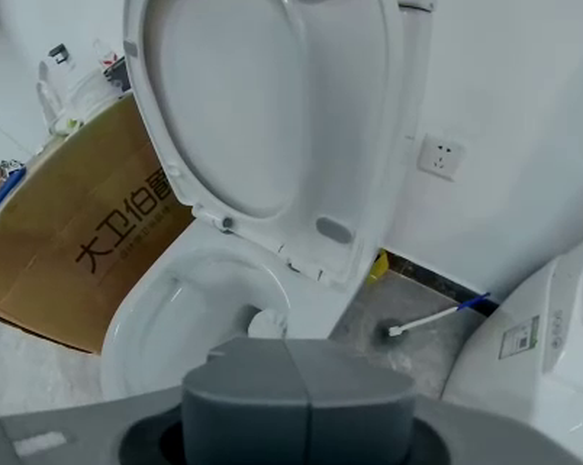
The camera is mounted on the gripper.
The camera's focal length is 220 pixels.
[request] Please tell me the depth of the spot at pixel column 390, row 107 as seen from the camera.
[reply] 126 mm
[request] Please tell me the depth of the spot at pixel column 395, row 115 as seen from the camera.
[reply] 129 mm
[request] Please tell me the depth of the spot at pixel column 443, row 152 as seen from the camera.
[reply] 398 mm
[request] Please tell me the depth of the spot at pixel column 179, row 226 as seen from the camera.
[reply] 625 mm
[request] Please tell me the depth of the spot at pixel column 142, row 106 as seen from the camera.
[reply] 285 mm
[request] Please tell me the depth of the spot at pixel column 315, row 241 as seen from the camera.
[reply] 255 mm
